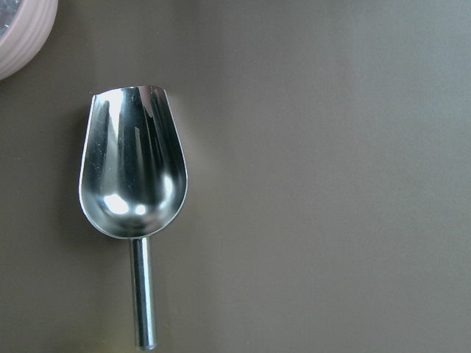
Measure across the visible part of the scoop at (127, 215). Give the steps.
Physical span: about 7.8 cm
Edge pixels: (82, 209), (171, 221)
Span in pixels = sqrt((171 - 82)^2 + (221 - 209)^2) = 90 px
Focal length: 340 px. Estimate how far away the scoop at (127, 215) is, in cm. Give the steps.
Depth = focal length * physical span / span in pixels = 340 * 7.8 / 90 = 29.5 cm
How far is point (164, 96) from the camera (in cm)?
32.1
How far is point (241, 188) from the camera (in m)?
0.333
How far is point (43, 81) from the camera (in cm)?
33.6
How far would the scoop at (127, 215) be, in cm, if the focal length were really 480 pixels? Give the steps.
Depth = focal length * physical span / span in pixels = 480 * 7.8 / 90 = 41.6 cm
